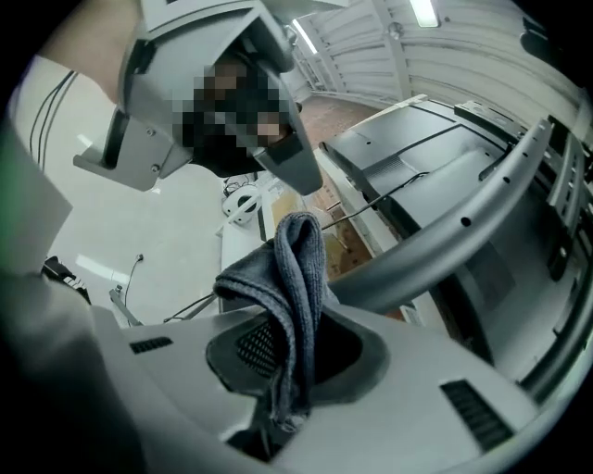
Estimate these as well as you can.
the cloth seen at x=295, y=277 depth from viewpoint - 8.0 cm
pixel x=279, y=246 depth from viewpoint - 8.0 cm
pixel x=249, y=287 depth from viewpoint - 8.2 cm
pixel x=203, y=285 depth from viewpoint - 79.7 cm
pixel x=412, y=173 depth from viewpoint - 23.1 cm
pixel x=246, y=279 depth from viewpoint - 8.4 cm
